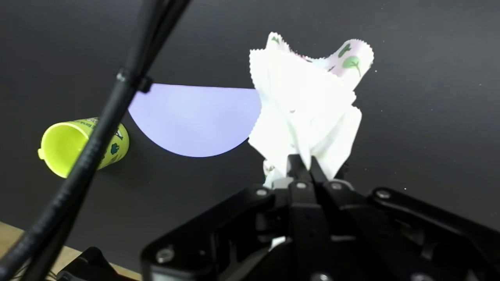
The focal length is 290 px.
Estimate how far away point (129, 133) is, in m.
0.51
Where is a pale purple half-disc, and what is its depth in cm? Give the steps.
Position in the image: (197, 120)
Edges: (192, 156), (195, 86)
Size in the image = sqrt((195 - 192)^2 + (156 - 86)^2) = 70 px
Real size: about 12.1 cm
Depth = focal length * real size / size in the image = 290 * 12.1 / 70 = 50.1 cm
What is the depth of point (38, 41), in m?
0.50
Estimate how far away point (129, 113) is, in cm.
50.1
